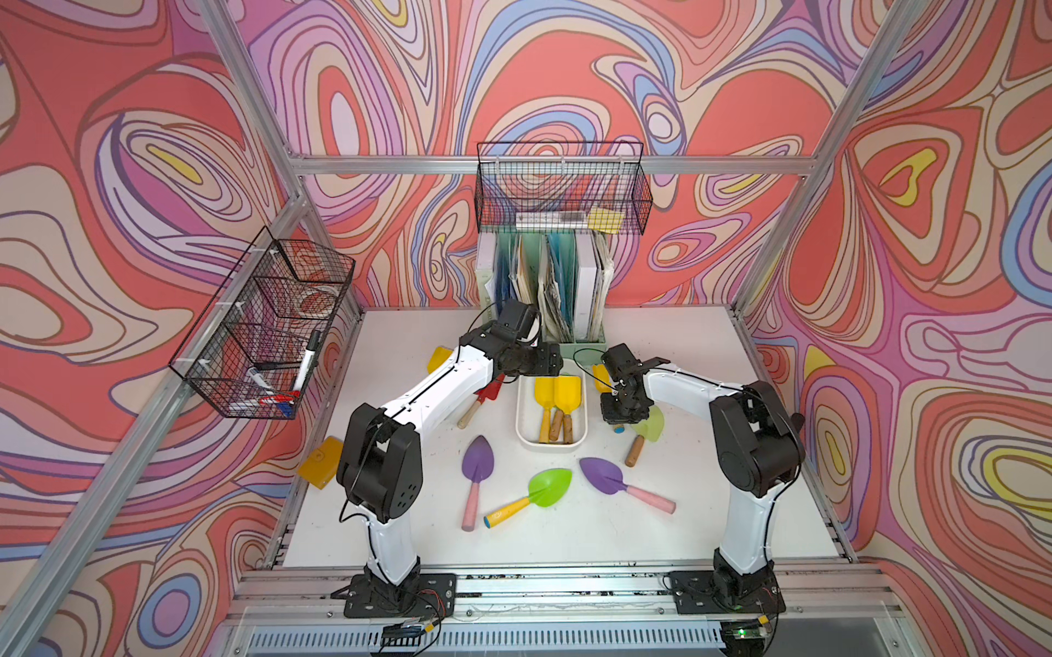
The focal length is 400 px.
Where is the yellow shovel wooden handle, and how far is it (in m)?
(568, 425), 0.958 m
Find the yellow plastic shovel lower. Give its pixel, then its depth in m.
(601, 381), 0.827 m
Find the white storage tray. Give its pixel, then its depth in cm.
(527, 411), 100.1 cm
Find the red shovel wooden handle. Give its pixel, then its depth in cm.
(492, 392), 103.1 cm
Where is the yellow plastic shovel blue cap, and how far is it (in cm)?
(440, 356), 109.1 cm
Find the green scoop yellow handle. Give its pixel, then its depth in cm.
(547, 487), 88.1 cm
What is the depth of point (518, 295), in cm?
99.3
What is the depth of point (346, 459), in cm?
50.0
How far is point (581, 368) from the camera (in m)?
0.85
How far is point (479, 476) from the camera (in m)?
0.90
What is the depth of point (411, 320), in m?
1.26
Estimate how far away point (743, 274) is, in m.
1.18
